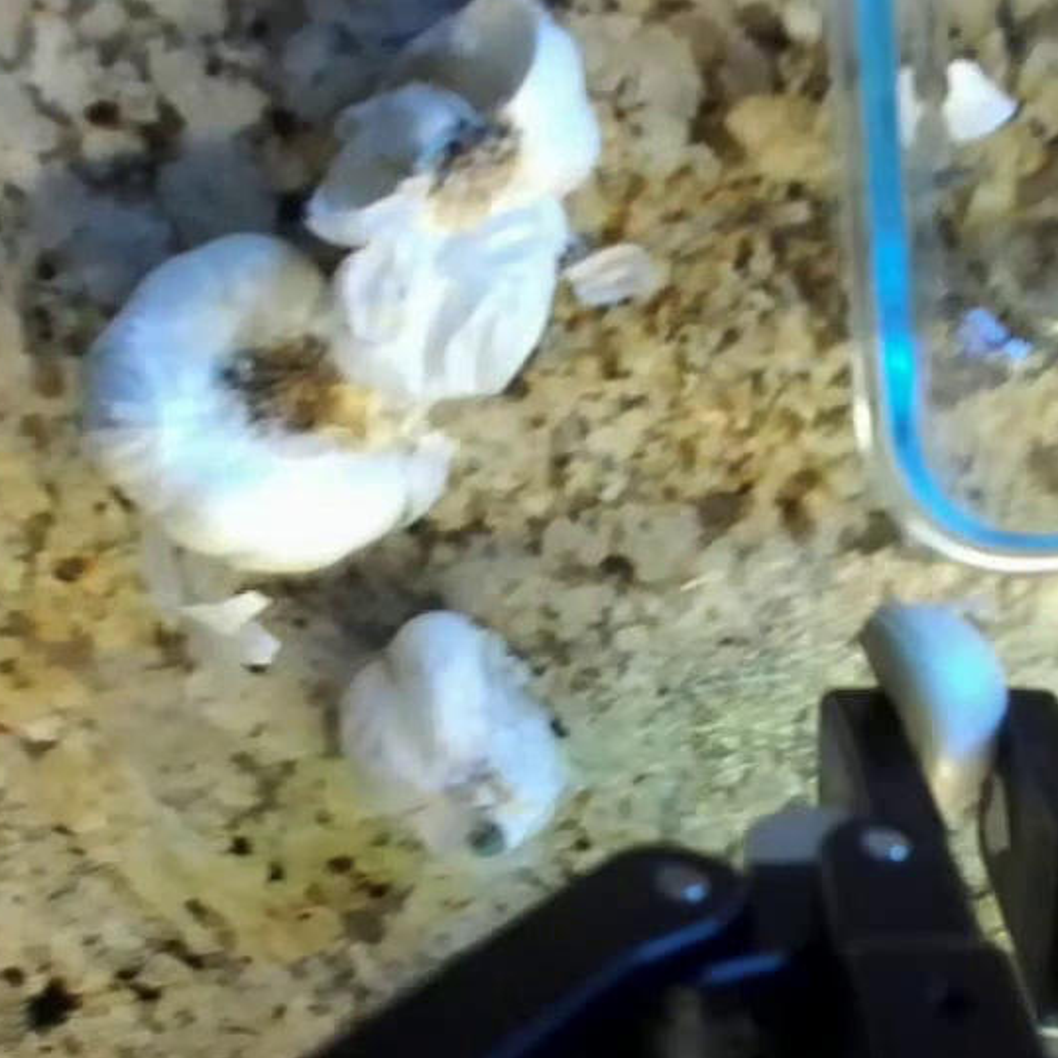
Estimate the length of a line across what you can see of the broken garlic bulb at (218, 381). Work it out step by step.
True span: about 5.9 cm
Endpoints: (143, 282), (349, 553)
Span in pixels = sqrt((349 - 143)^2 + (553 - 282)^2) = 340 px
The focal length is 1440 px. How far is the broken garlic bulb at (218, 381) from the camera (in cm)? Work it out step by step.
Distance = focal length * true span / span in pixels = 1440 * 5.9 / 340 = 25.0 cm
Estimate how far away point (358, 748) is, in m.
0.29
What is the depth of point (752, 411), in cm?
29.4
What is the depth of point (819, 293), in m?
0.28
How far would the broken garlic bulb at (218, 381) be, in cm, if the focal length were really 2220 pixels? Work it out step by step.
Distance = focal length * true span / span in pixels = 2220 * 5.9 / 340 = 38.5 cm
